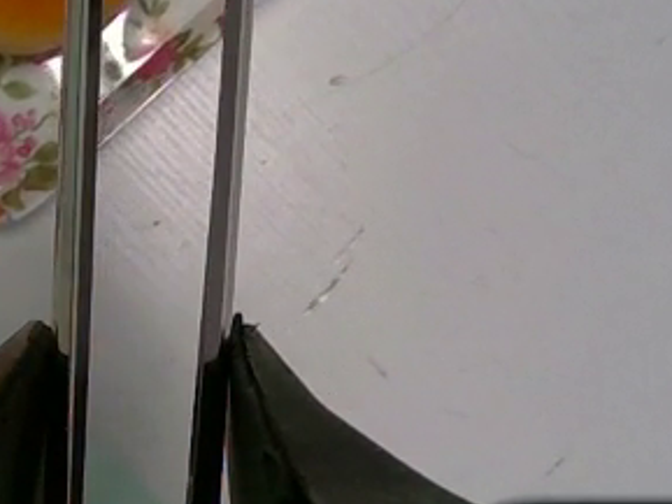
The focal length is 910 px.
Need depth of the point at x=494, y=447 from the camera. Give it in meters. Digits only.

0.331

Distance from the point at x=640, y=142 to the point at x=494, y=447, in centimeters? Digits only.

11.7

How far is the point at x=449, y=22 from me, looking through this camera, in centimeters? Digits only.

30.8

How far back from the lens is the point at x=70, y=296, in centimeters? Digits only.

28.1

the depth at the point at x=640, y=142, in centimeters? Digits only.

33.3

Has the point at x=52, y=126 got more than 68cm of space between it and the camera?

no

